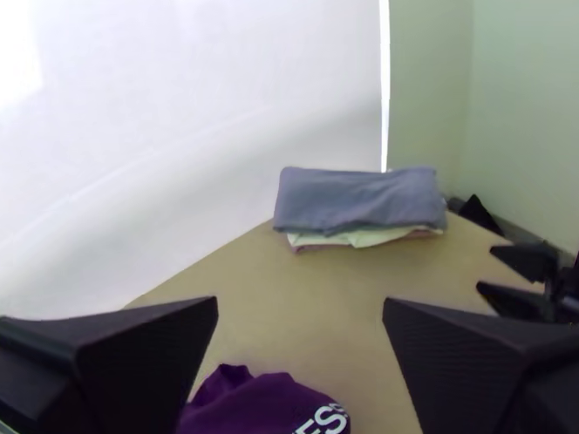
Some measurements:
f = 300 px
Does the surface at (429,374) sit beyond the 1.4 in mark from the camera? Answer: yes
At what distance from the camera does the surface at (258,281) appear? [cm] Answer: about 51 cm
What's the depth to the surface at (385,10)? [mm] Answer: about 726 mm
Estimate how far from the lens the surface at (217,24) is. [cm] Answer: about 48 cm
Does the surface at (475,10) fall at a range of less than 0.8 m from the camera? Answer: no
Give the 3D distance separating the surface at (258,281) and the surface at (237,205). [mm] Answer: about 246 mm
